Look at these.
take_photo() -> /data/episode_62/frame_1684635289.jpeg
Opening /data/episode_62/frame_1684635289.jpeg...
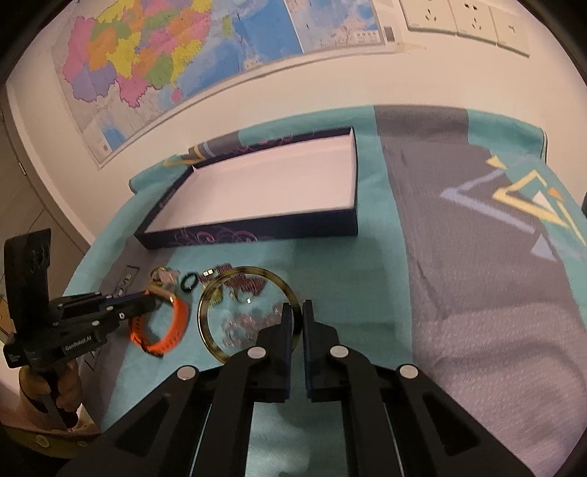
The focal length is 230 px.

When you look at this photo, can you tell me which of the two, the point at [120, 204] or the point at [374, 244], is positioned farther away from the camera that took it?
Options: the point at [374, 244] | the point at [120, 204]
the point at [120, 204]

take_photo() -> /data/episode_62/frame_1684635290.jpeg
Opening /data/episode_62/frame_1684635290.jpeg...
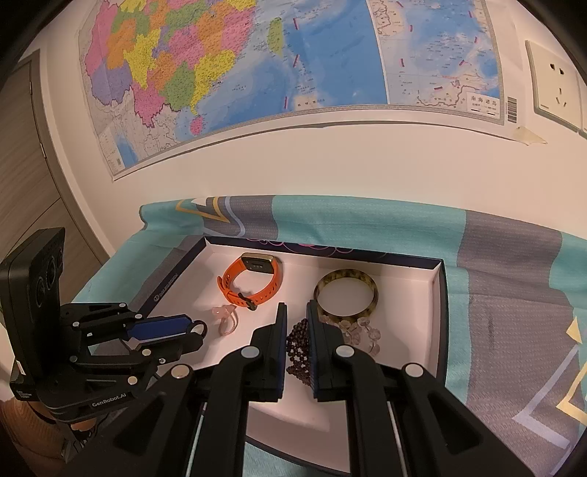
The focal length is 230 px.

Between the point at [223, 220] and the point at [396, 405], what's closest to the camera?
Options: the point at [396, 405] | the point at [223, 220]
the point at [396, 405]

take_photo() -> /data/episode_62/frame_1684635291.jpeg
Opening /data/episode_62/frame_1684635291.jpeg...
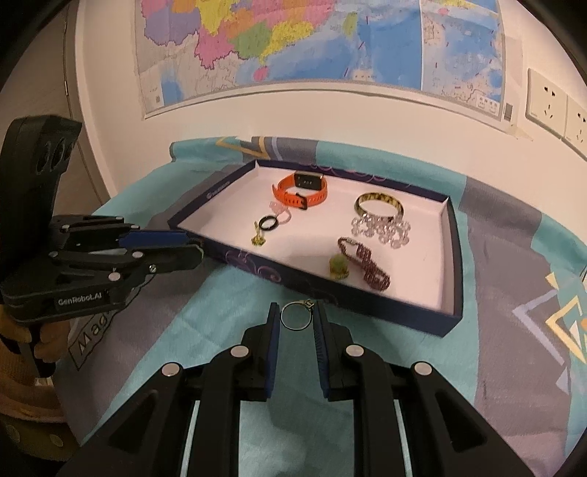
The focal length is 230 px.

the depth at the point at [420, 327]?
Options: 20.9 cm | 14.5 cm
14.5 cm

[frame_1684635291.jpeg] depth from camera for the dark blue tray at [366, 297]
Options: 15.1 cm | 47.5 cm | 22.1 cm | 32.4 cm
15.1 cm

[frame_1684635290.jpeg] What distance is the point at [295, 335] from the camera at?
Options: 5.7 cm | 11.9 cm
11.9 cm

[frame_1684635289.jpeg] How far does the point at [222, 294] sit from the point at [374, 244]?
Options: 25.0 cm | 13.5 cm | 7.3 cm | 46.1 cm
13.5 cm

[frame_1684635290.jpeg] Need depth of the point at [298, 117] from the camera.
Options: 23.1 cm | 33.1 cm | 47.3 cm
23.1 cm

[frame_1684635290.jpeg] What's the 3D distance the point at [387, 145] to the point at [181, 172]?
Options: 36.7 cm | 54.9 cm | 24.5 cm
36.7 cm

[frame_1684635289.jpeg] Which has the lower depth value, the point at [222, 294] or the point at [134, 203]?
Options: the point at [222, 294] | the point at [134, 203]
the point at [222, 294]

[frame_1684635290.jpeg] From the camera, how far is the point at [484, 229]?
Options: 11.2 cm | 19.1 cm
19.1 cm

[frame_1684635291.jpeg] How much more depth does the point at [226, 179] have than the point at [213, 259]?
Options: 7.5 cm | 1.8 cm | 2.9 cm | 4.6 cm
7.5 cm

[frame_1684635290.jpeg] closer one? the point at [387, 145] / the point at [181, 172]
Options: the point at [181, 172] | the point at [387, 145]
the point at [387, 145]

